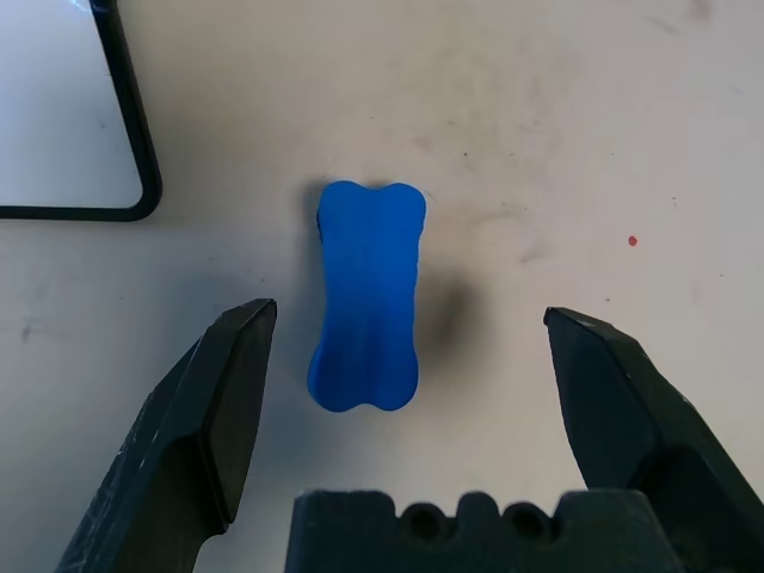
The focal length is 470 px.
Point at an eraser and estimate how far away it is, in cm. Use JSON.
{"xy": [369, 293], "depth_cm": 13.6}
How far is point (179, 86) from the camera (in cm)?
15.8
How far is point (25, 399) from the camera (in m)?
0.156
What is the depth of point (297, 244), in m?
0.154
